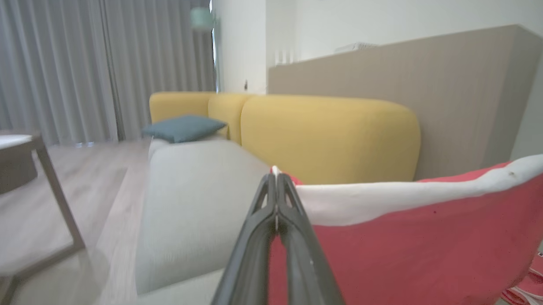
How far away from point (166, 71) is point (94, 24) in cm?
96.9

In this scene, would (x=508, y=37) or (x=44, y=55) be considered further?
(x=44, y=55)

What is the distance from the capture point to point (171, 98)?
253.5 centimetres

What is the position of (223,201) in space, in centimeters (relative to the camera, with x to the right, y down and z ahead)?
(-15.3, 15.6, 68.1)

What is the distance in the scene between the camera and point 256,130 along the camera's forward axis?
1.33m

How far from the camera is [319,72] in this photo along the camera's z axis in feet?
4.04

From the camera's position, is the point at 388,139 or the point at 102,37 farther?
the point at 102,37

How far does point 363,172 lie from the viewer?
644mm

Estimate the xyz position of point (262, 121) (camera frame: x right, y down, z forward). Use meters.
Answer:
(-0.051, -0.176, 1.241)

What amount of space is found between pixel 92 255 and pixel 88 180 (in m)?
1.08

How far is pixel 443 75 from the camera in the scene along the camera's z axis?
26.54 inches

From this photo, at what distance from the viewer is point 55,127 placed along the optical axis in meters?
2.76

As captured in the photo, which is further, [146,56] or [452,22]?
[146,56]

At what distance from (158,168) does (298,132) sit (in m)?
0.69

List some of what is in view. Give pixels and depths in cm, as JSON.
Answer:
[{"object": "yellow backrest", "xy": [332, 134], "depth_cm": 71.7}]

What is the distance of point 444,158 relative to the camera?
68.6cm

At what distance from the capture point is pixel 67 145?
283.0 cm

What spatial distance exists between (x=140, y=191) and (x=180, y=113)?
1.27 m
